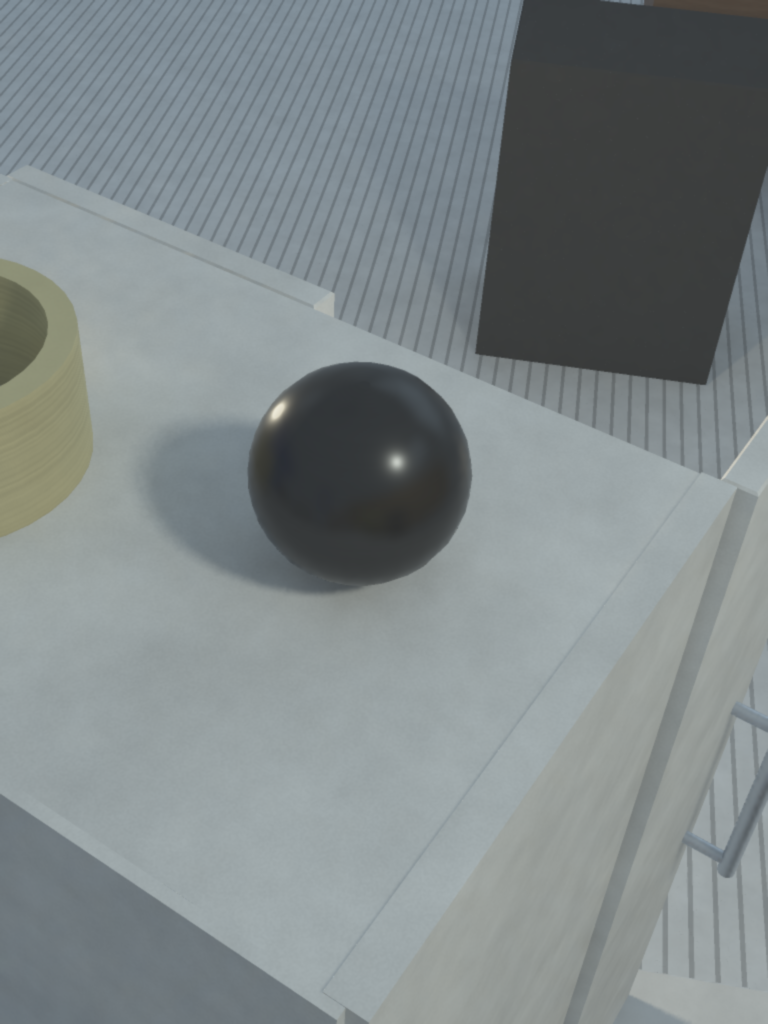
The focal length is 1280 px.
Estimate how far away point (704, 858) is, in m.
1.825
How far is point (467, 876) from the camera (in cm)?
32.1
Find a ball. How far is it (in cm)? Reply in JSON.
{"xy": [359, 473], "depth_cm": 34.7}
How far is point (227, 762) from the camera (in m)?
0.343
